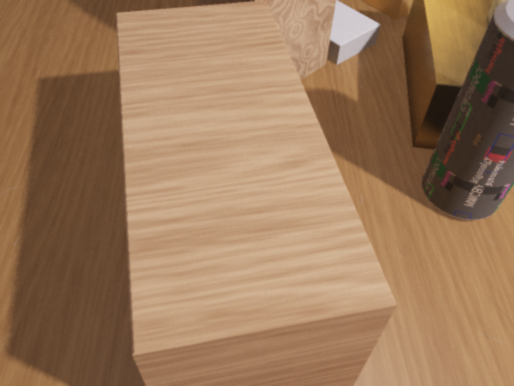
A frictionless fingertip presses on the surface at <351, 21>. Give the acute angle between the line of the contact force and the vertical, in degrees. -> 0 degrees
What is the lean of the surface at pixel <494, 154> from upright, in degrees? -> 0 degrees
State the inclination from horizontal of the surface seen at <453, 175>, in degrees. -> 90 degrees
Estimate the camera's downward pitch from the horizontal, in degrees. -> 50 degrees
